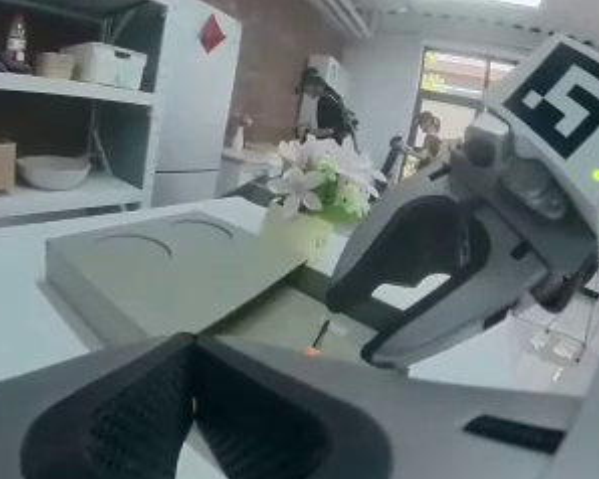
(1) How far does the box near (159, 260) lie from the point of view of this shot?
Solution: 27.0 centimetres
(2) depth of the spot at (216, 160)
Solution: 160.6 centimetres
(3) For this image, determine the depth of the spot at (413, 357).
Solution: 15.6 centimetres
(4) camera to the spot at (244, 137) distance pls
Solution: 270.2 centimetres
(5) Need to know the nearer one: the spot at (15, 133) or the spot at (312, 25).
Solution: the spot at (15, 133)
